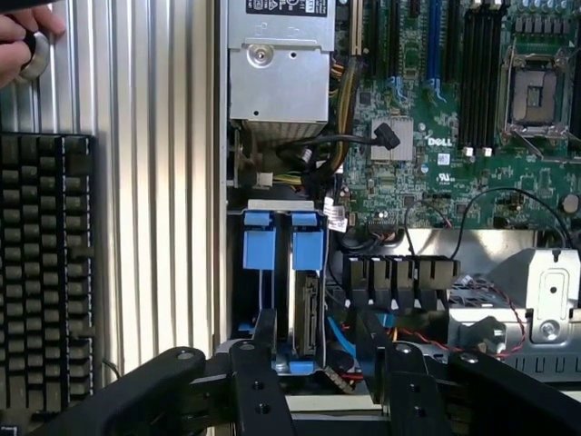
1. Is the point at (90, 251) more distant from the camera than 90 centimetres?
Nope
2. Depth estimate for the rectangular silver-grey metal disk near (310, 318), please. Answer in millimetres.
256 millimetres
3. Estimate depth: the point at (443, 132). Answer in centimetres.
38.3 centimetres
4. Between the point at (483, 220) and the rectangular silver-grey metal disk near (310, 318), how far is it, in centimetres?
25.4 centimetres
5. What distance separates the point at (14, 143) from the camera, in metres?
0.351 metres
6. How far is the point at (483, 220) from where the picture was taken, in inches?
15.6 inches
